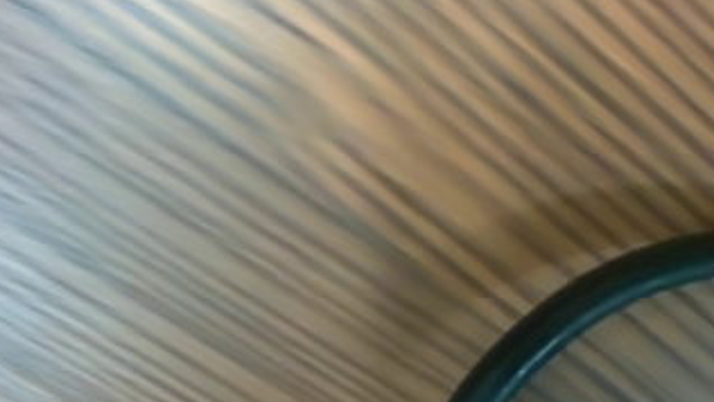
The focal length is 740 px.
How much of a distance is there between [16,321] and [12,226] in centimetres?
1.2

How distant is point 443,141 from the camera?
88mm

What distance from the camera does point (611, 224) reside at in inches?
3.45

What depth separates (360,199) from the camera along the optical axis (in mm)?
89

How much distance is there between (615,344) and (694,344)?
0.41 inches

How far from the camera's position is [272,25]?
87 millimetres

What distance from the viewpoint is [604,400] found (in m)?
0.091

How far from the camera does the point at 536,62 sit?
8.6 centimetres

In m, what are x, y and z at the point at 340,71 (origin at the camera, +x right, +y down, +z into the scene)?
(-0.002, -0.015, 0.087)

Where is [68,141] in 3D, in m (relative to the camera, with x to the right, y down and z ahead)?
(-0.034, -0.007, 0.091)

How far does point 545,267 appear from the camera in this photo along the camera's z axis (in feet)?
0.292

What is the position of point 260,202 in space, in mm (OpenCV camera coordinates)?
(-11, 0, 90)

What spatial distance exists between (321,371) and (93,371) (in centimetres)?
2.9

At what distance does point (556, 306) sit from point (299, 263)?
0.032 metres

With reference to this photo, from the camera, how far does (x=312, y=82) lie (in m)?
0.088

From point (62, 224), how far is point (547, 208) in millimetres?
59

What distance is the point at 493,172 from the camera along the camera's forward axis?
8.8cm

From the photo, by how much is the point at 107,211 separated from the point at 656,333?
0.229ft
